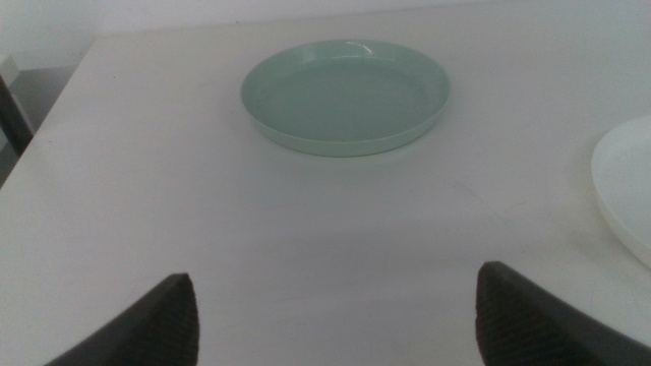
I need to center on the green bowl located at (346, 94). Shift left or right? Right
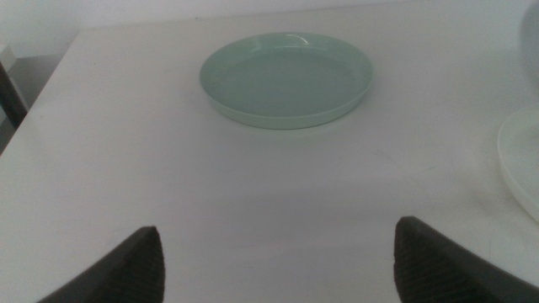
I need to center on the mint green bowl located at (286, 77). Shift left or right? Right
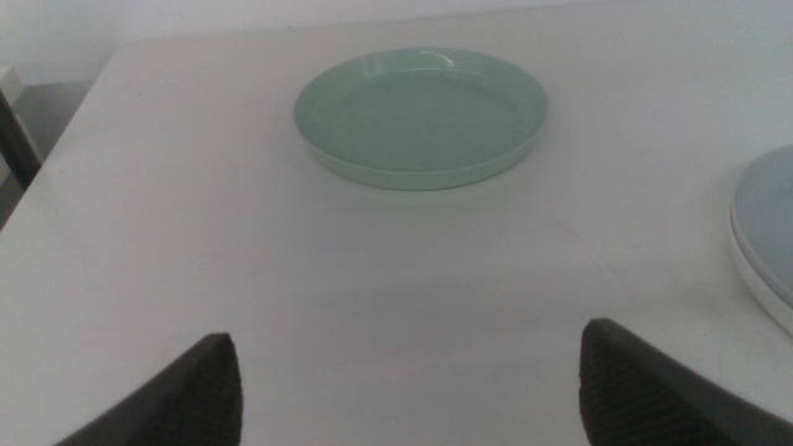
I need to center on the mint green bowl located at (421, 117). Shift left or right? Right
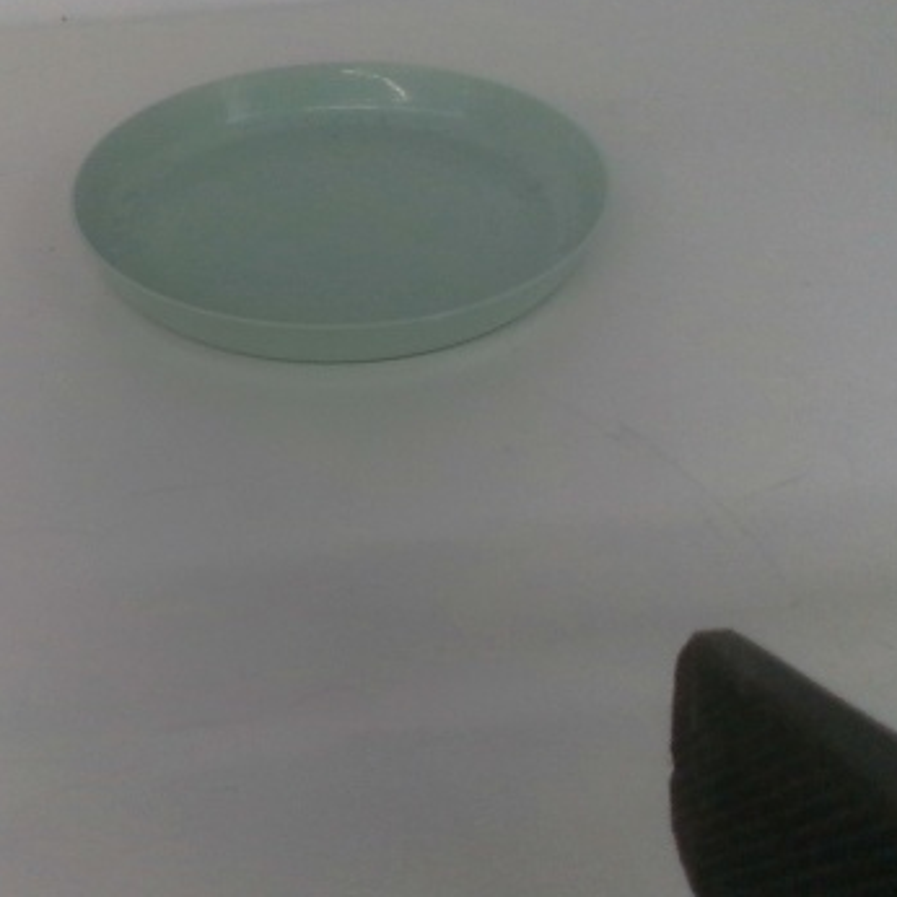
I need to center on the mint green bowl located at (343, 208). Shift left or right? Right
